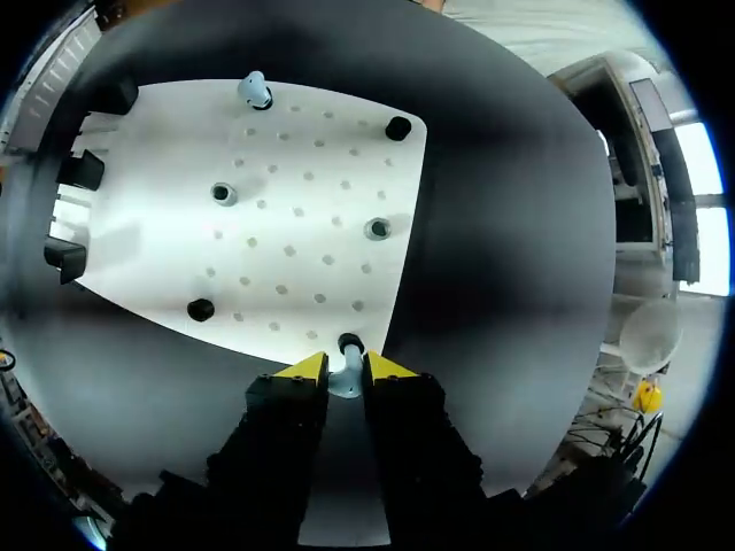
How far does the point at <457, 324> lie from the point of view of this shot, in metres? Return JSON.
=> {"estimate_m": 0.145}
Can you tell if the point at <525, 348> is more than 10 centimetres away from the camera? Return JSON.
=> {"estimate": true}
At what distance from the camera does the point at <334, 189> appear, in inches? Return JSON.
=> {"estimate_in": 4.8}
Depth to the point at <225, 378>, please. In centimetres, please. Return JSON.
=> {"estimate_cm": 12.1}
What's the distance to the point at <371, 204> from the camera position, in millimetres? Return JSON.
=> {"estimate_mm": 126}
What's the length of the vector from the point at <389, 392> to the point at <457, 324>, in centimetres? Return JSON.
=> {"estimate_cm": 8.8}
